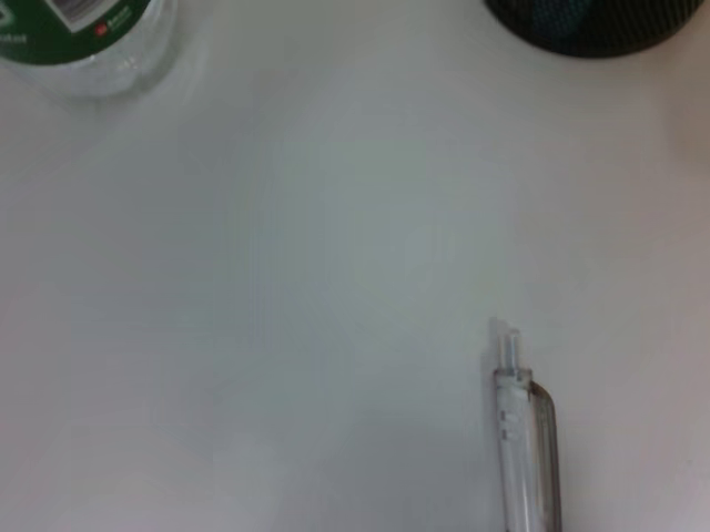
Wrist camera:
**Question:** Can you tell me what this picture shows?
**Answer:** A pale, mostly empty surface is seen from above, with a clear pen at the lower right and parts of a green-labelled clear bottle and a black mesh object at the top edge.

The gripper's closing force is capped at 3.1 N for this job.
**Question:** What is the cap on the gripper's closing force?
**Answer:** 3.1 N

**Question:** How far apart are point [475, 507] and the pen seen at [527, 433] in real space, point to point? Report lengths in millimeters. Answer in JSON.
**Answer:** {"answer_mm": 25}

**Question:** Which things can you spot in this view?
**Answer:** A bottle, a pen and a black mesh object

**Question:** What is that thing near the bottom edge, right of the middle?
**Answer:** A clear pen with a clip

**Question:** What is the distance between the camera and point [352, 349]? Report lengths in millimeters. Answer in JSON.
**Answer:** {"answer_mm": 196}

